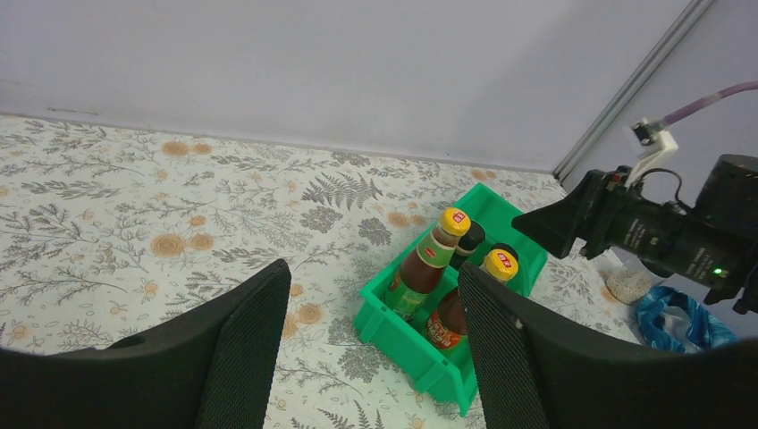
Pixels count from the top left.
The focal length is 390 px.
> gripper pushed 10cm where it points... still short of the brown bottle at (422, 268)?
Yes.
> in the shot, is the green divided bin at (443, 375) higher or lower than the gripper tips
The green divided bin at (443, 375) is lower in the shot.
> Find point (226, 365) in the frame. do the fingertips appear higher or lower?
The fingertips are higher in the frame.
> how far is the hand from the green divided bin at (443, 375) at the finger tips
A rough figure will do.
About 33cm from the green divided bin.
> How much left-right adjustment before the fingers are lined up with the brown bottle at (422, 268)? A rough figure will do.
I'd say 5cm to the right.
